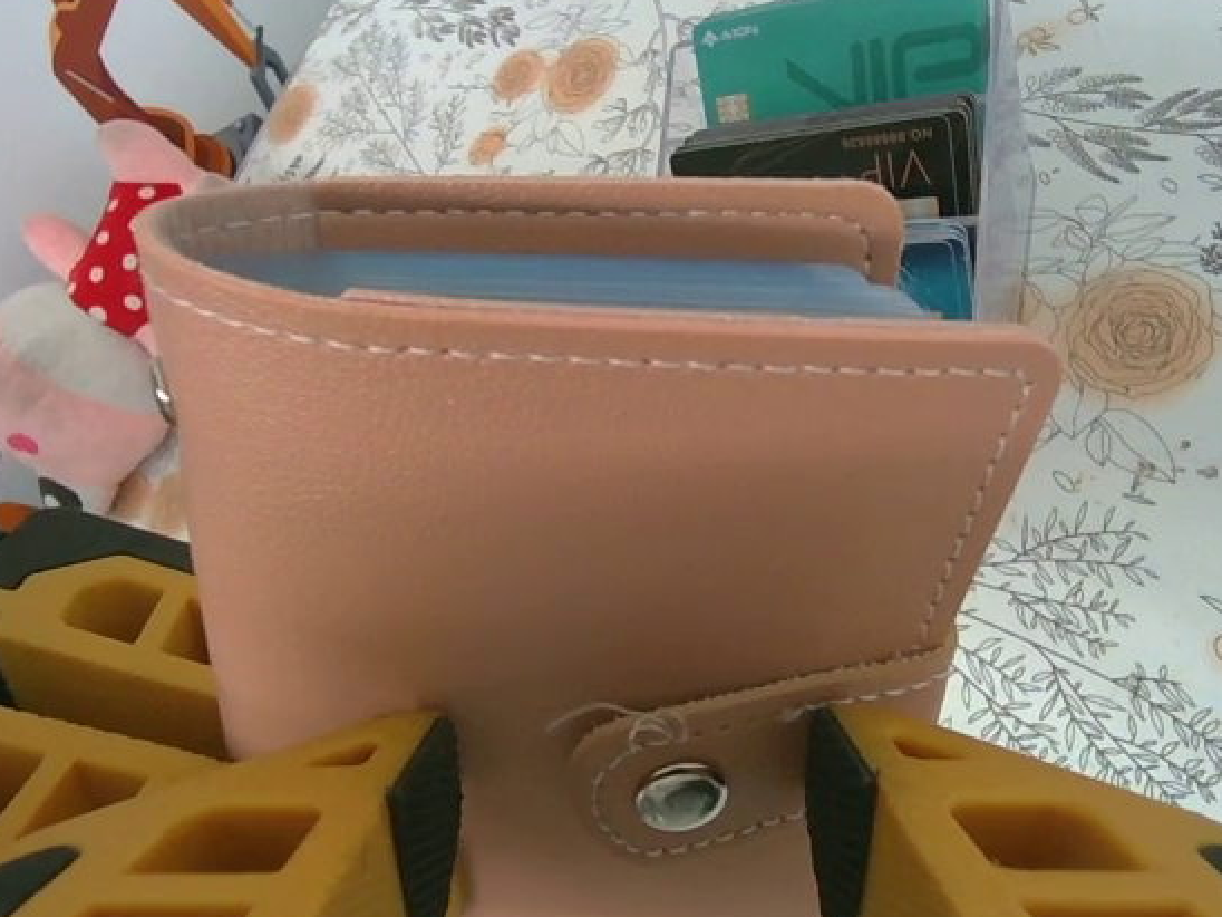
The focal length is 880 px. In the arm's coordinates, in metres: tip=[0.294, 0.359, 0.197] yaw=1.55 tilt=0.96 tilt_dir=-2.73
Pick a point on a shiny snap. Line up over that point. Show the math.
Shiny snap: pixel (683, 795)
Where the gripper would land: (634, 751)
Error right in the picture: about 0.005 m
Error up in the picture: about -0.005 m
Picture right, in the arm's axes = (cos(yaw), sin(yaw)) = (cos(1.55), sin(1.55)) = (0.021, 1.000)
Picture up, in the arm's axes = (-sin(yaw), cos(yaw)) = (-1.000, 0.021)
Move = error right * picture right + error up * picture up = 0.005 * (0.021, 1.000) + (-0.005) * (-1.000, 0.021) = (0.005, 0.005) m
Goal = tip + move = (0.294, 0.359) + (0.005, 0.005) = (0.299, 0.364) m
Length of the move = sqrt(0.005^2 + 0.005^2) = 0.007 m
Lined up before the move (within 0.02 m)? 0.007 < 0.02, so yes
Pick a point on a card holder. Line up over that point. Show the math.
Card holder: pixel (569, 527)
Where the gripper would land: (634, 751)
Error right in the picture: about 0.010 m (measured in the arm's xy plane; from this camera angle, the point appears left of the landing spot)
Error up in the picture: about 0.016 m
Picture right, in the arm's axes = (cos(yaw), sin(yaw)) = (cos(1.55), sin(1.55)) = (0.021, 1.000)
Picture up, in the arm's axes = (-sin(yaw), cos(yaw)) = (-1.000, 0.021)
Move = error right * picture right + error up * picture up = 0.010 * (0.021, 1.000) + 0.016 * (-1.000, 0.021) = (-0.016, 0.010) m
Goal = tip + move = (0.294, 0.359) + (-0.016, 0.010) = (0.278, 0.369) m
Length of the move = sqrt((-0.016)^2 + 0.010^2) = 0.019 m
Lined up before the move (within 0.02 m)? 0.019 < 0.02, so yes
